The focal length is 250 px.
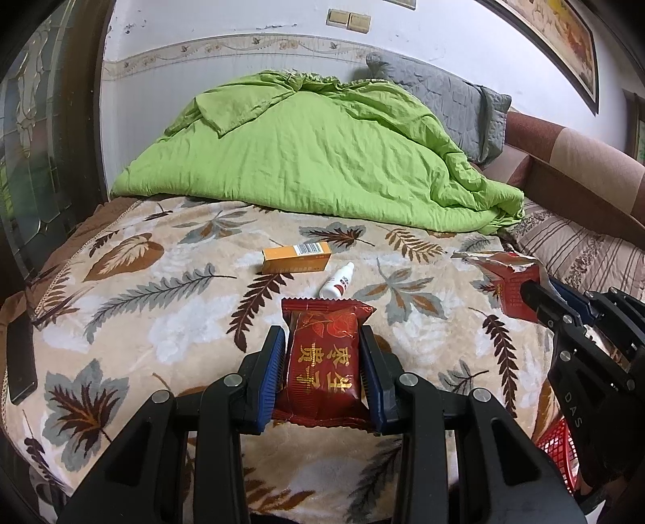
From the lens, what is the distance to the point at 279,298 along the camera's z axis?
33.9 cm

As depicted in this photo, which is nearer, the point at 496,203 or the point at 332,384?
the point at 332,384

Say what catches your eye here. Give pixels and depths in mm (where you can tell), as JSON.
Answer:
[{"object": "red mesh basket", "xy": [557, 446]}, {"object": "crumpled lime-green quilt", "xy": [314, 161], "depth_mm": 605}, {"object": "grey quilted pillow", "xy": [443, 101], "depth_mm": 722}, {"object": "leaf-patterned beige blanket", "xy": [141, 322], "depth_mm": 251}, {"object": "red label", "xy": [336, 282], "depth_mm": 346}, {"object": "barcode", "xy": [310, 248], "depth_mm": 373}]

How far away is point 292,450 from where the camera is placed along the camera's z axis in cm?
17.4

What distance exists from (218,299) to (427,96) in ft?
3.16

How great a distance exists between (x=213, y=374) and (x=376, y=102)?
0.89 meters

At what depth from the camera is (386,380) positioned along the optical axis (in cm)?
7.8

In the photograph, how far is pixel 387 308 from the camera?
35.6 cm

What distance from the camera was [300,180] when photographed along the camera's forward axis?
573 mm

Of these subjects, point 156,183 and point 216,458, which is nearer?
point 216,458

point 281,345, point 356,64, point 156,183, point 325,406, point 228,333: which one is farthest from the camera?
point 356,64

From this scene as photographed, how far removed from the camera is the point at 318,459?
170 millimetres

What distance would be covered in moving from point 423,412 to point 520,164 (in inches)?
45.87

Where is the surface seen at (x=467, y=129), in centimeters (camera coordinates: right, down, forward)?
(61.2, -58.2, 78.6)

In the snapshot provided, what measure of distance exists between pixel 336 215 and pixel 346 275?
266 millimetres

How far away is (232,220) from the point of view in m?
0.49

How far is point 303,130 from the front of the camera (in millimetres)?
604

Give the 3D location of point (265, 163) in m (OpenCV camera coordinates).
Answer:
(-0.139, -0.260, 0.565)
